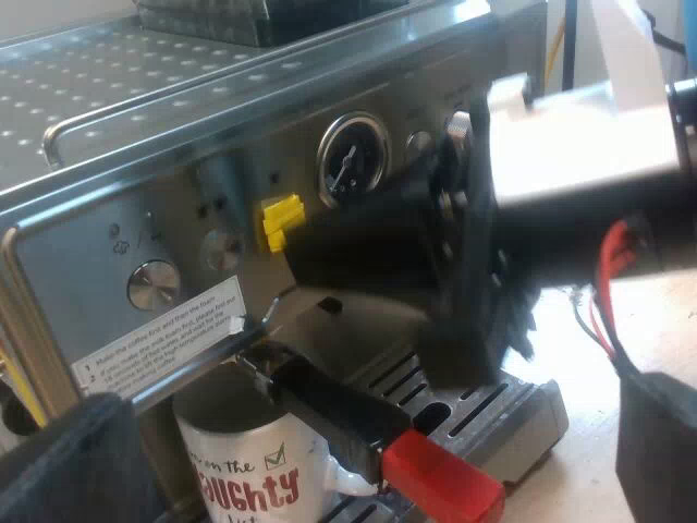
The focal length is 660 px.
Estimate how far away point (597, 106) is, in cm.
20.3
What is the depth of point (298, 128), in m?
0.262
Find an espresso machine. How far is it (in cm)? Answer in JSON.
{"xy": [131, 217], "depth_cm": 22.2}
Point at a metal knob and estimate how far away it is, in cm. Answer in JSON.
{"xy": [154, 283], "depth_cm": 23.7}
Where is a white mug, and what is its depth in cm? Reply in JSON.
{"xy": [245, 479], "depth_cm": 35.9}
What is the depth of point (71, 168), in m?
0.206
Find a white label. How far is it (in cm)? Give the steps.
Location: (163, 343)
Edges: (84, 389), (243, 303)
Apparent size = sqrt((243 - 84)^2 + (389 - 303)^2) = 181 px
Real size: about 6.7 cm
Distance from the camera = focal length * real size / apparent size = 660 * 6.7 / 181 = 24.4 cm
